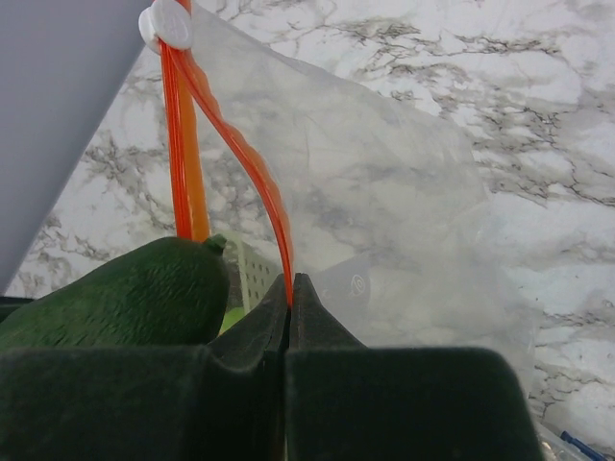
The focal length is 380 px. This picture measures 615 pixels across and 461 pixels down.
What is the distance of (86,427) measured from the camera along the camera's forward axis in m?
0.03

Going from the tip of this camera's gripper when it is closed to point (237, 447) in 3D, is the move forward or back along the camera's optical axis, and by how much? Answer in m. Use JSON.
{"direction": "back", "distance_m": 0.098}

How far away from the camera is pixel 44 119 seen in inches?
22.93

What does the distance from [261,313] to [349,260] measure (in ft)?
0.93

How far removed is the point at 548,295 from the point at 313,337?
29.8 cm

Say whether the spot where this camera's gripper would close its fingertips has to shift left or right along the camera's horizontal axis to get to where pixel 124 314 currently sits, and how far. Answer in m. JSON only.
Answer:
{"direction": "left", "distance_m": 0.038}

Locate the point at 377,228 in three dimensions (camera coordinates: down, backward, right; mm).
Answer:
(-4, -379, 67)

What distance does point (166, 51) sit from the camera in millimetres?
120

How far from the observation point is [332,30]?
474 mm

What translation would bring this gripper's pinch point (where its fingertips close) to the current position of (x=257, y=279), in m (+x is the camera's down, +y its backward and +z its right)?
(0.022, -0.185, -0.041)

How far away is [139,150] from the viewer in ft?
1.79

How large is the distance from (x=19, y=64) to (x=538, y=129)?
26.44 inches

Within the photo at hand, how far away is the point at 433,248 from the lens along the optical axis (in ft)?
1.16

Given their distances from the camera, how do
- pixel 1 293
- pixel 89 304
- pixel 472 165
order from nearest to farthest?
pixel 89 304 < pixel 472 165 < pixel 1 293

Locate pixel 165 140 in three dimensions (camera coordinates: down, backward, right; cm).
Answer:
(-13.0, -53.0, -20.4)

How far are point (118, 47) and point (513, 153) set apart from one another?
63.9 centimetres

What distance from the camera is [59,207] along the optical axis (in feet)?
1.90

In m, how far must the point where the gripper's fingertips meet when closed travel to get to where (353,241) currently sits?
0.24

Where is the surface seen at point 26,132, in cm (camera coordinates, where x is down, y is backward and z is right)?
(-15.3, -56.8, -43.2)

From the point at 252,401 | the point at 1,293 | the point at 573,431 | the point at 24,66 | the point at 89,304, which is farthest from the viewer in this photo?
the point at 1,293

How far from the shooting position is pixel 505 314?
31.5 centimetres

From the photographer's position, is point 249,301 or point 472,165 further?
point 472,165

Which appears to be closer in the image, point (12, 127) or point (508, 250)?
point (508, 250)

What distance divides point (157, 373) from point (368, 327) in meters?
0.34

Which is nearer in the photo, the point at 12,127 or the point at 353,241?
the point at 353,241

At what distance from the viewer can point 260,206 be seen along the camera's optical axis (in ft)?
1.44

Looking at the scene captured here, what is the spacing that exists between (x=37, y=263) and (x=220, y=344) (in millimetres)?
619
